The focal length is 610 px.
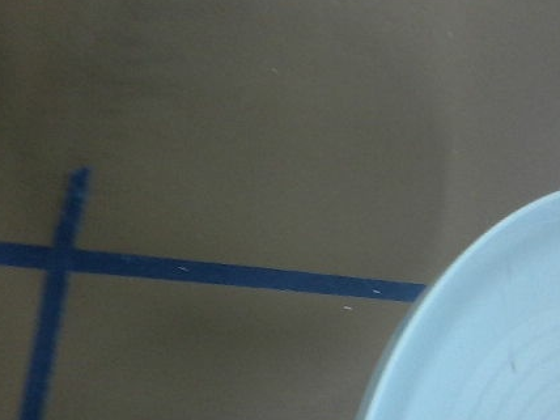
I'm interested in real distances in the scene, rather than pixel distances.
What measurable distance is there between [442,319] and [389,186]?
0.472ft

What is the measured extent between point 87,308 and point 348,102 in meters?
0.15

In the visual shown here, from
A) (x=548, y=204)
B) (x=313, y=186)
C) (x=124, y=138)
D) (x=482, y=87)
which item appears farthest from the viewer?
(x=482, y=87)

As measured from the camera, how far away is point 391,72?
30.4cm

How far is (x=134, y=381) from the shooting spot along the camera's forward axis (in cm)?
27.5

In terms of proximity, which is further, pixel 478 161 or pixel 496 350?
pixel 478 161

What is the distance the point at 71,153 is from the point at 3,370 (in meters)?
0.10

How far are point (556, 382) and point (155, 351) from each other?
0.555ft

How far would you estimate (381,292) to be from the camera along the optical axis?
307 millimetres

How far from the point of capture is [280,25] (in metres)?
0.29

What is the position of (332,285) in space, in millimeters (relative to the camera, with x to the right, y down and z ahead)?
(26, 38, 300)

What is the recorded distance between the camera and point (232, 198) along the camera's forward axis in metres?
0.28

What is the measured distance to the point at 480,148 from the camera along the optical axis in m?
0.32

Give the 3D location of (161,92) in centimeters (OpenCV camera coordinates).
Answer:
(-5.3, -5.2, 27.3)

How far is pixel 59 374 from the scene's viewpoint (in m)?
0.27

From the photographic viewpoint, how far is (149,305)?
275 millimetres

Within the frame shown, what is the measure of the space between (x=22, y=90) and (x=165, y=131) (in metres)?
0.06

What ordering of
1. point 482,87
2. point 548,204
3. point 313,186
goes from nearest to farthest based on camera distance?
point 548,204 < point 313,186 < point 482,87

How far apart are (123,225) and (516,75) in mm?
218

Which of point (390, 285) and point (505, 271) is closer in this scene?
point (505, 271)

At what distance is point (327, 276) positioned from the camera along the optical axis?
299 millimetres

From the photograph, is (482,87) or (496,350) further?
(482,87)

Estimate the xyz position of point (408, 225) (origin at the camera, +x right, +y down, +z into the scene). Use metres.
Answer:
(0.066, 0.008, 0.310)
